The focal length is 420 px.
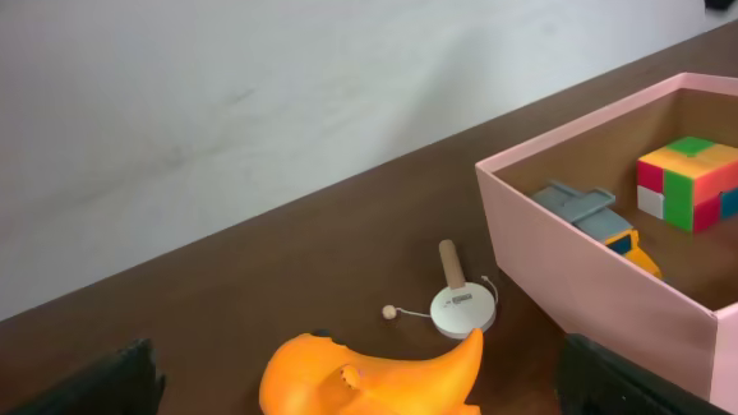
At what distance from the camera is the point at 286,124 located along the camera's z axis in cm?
58.6

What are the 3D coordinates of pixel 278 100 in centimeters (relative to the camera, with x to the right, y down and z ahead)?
(-12.4, -14.7, 57.0)

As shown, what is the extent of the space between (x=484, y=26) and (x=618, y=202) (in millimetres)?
341

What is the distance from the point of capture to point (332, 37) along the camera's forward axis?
0.552 m

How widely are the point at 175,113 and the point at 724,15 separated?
0.836 metres

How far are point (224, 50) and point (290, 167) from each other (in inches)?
7.09

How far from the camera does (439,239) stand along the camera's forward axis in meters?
0.427

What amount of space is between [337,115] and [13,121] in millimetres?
416

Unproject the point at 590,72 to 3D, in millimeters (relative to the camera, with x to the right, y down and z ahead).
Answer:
(344, -210, 648)

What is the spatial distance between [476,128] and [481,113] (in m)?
0.025

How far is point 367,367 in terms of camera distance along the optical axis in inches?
9.34

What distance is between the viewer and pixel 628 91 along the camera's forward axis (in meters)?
0.570

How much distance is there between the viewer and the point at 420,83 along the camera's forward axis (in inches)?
23.65

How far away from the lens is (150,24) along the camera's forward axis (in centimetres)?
50.3

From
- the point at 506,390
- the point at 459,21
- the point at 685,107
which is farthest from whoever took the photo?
the point at 459,21

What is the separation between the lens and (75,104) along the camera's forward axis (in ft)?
1.710

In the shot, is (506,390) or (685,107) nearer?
(506,390)

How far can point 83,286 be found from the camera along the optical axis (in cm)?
62.4

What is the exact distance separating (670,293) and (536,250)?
0.104m

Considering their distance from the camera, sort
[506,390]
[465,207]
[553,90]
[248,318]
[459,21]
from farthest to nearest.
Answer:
[553,90]
[459,21]
[465,207]
[248,318]
[506,390]

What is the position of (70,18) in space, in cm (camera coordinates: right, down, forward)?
(-35.6, -22.5, 48.5)

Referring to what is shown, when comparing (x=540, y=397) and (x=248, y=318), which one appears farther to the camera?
(x=248, y=318)

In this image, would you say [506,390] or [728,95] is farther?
[728,95]
